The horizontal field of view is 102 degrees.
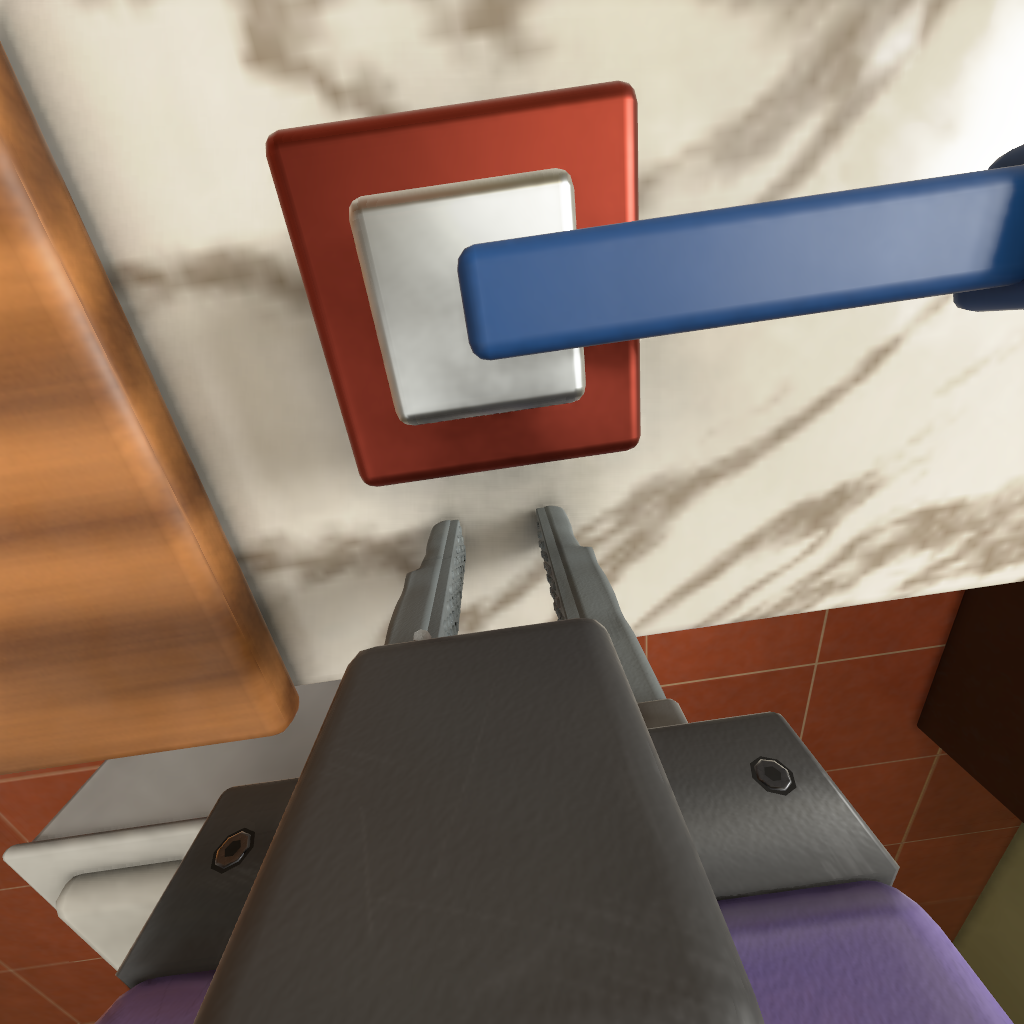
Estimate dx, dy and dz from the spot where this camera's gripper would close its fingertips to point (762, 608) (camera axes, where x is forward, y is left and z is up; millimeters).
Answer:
(26, -123, -37)

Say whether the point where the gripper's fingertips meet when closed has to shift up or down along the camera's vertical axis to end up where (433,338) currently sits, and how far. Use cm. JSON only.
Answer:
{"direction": "up", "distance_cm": 3.8}

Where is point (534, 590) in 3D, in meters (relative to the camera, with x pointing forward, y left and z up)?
(0.184, -0.010, -0.035)

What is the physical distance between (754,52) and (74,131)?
193 mm

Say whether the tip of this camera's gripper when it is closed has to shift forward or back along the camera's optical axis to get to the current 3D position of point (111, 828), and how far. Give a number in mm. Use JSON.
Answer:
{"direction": "forward", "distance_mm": 439}

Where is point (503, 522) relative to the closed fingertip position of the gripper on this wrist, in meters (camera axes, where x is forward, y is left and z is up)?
(0.001, -0.001, 0.004)

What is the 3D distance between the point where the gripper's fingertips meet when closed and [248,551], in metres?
0.10

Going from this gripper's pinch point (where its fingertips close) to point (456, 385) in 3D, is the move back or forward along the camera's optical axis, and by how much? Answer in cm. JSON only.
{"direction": "back", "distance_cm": 9.5}

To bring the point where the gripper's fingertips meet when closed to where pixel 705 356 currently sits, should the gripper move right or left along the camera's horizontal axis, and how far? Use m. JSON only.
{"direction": "right", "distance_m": 0.075}

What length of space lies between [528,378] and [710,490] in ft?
0.41

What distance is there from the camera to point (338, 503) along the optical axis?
163mm

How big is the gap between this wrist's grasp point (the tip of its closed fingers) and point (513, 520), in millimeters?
7

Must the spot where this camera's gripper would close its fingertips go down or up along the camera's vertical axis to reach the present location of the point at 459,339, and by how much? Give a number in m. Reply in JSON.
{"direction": "up", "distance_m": 0.038}

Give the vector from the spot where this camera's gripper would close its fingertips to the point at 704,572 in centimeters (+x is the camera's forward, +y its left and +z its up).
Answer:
(1.6, -9.1, -1.9)

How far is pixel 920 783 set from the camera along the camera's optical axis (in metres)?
1.75

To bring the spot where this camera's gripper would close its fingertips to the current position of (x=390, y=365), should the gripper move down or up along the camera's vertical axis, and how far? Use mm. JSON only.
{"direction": "up", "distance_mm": 34}

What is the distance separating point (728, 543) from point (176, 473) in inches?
8.41

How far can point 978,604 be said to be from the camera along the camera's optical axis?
131.5 centimetres

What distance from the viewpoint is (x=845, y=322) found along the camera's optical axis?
0.481ft

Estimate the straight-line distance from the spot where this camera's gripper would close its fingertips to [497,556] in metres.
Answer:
0.01
